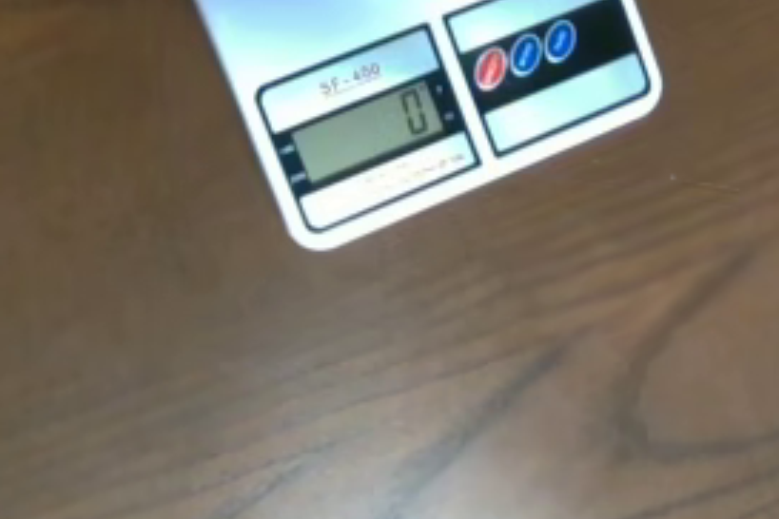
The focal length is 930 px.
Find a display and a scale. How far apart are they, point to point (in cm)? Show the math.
Display: at (358, 135), depth ≈ 33.1 cm
Scale: at (426, 32), depth ≈ 33.6 cm
Gap in the image plane ≈ 4.5 cm
Depth gap = 33.6 - 33.1 = 0.5 cm
Total distance = √(gap in the image plane² + depth gap²) = √(4.5² + 0.5²) = 4.5 cm
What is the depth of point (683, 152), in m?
0.369
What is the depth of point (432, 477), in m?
0.340
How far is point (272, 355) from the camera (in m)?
0.336
